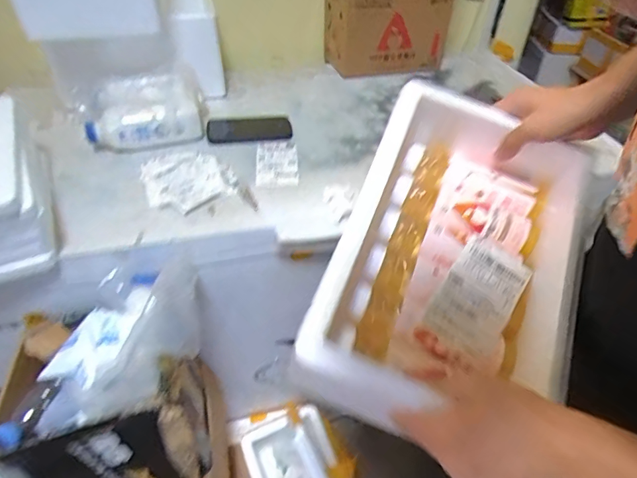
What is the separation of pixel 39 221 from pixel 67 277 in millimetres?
105

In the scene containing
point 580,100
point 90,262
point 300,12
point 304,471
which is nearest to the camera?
point 580,100

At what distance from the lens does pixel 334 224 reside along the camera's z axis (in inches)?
27.26

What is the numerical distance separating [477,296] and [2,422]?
603 mm

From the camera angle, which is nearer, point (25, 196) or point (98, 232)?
point (25, 196)

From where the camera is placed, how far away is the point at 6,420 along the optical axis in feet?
1.851

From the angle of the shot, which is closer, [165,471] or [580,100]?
[580,100]

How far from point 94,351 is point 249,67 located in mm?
733

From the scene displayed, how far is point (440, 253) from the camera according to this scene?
48.5cm

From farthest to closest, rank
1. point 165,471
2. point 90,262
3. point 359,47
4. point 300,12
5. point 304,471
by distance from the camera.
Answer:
point 300,12 > point 359,47 > point 304,471 > point 165,471 > point 90,262

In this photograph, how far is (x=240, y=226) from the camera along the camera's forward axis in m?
0.702

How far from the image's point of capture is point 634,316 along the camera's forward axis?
14.36 inches

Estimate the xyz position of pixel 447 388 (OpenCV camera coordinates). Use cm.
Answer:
(10.3, 11.9, 35.3)

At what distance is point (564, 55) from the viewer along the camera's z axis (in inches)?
75.24

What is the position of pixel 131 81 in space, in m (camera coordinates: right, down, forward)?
(-0.325, -0.275, 0.768)

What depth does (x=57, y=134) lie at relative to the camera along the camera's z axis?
845 millimetres

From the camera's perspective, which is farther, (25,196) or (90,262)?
(90,262)

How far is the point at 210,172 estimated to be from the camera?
30.34 inches

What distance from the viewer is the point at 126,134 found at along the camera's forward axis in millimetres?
788

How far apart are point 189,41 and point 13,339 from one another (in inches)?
24.96

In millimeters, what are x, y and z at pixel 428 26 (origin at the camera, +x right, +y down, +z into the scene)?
(258, -501, 1039)

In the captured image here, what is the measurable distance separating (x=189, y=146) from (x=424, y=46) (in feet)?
2.052

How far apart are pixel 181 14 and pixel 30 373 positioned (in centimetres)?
70.1
